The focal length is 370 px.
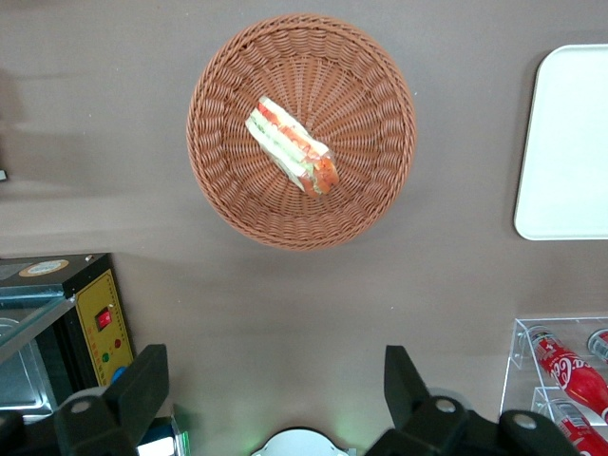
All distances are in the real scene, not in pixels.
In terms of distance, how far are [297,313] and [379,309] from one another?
0.134 metres

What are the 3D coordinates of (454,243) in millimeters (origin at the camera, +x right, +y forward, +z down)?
(227, 564, 16)

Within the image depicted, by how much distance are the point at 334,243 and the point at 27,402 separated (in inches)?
19.89

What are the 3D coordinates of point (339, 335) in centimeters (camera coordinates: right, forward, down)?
(5.5, 61.7, 17.2)

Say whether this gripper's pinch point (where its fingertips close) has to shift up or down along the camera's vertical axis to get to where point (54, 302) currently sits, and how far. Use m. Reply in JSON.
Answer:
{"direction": "down", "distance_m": 0.035}

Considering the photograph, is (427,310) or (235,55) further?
(427,310)

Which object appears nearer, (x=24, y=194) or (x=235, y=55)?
(x=235, y=55)

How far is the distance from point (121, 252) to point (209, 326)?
18.5cm

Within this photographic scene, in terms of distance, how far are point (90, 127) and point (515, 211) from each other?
0.631 meters

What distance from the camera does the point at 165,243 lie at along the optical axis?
1.884 ft

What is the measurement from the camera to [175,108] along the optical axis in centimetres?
51.3

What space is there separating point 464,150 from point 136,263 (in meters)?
0.526

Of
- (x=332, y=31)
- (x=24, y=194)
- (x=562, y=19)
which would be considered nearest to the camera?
(x=332, y=31)

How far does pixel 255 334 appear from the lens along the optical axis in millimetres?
620

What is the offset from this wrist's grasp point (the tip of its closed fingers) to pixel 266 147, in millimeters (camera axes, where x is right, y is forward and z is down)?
(-37, 287, -157)

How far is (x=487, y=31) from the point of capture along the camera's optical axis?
1.562 feet

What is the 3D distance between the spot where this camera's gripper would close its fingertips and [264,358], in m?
0.502

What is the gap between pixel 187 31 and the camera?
0.484 m

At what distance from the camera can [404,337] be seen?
616mm

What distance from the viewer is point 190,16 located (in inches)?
18.86

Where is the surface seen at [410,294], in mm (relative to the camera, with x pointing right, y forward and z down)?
(167, 591, 98)

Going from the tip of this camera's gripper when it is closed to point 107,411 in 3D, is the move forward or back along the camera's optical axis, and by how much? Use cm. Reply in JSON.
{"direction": "back", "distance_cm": 6.0}

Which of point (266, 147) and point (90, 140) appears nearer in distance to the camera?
point (266, 147)

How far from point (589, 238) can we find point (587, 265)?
4.5 centimetres

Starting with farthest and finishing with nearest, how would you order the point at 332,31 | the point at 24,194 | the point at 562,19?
the point at 24,194, the point at 562,19, the point at 332,31

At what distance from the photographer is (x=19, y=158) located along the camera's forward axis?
21.22 inches

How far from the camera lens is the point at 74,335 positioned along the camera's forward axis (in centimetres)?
48.1
